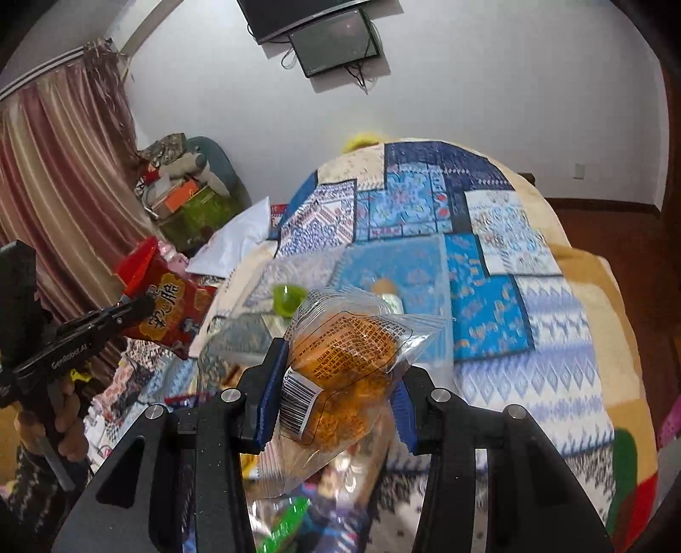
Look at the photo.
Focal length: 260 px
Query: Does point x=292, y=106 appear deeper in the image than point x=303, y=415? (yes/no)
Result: yes
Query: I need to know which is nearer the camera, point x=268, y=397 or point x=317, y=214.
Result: point x=268, y=397
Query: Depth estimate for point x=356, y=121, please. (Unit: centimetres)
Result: 122.5 cm
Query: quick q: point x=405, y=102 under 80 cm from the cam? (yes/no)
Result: no
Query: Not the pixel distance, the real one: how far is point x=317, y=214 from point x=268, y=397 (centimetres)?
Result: 53.3 cm
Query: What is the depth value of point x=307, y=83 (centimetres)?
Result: 111.6 cm
